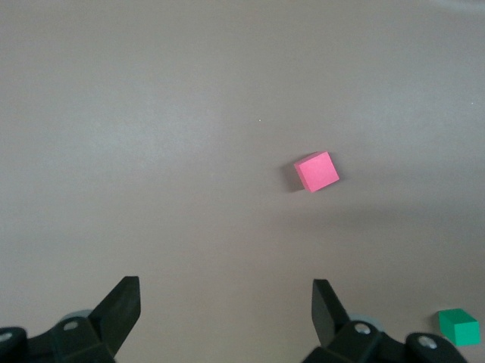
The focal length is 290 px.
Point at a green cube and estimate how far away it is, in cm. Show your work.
Position in the image: (458, 327)
Opposite edges: (457, 308), (461, 345)
Apparent span = √((461 − 457)² + (345 − 308)²) = 37 px
True span ≈ 7.5 cm
Depth = focal length × true span / apparent span = 290 × 7.5 / 37 = 58.8 cm
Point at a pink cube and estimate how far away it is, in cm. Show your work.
Position in the image: (315, 169)
Opposite edges: (301, 179), (332, 163)
Apparent span = √((332 − 301)² + (179 − 163)²) = 35 px
True span ≈ 6.5 cm
Depth = focal length × true span / apparent span = 290 × 6.5 / 35 = 53.9 cm
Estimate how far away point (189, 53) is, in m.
0.588
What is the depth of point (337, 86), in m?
0.592
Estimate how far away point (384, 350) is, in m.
0.100
